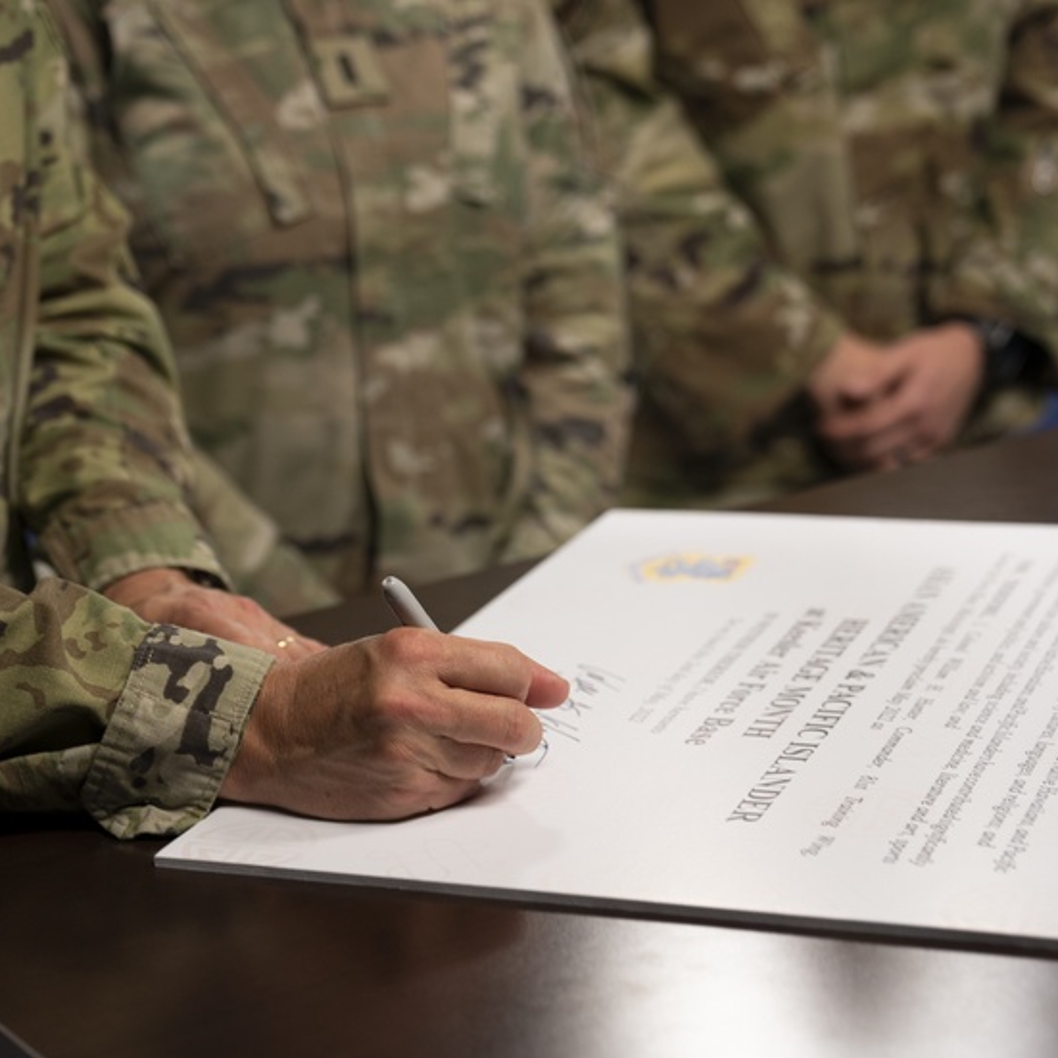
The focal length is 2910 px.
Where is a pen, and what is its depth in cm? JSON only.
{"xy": [427, 621], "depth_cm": 116.8}
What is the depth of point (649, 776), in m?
1.133
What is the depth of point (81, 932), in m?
1.060
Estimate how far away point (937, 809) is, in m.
1.073
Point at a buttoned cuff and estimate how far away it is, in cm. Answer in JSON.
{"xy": [173, 732], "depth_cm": 114.2}
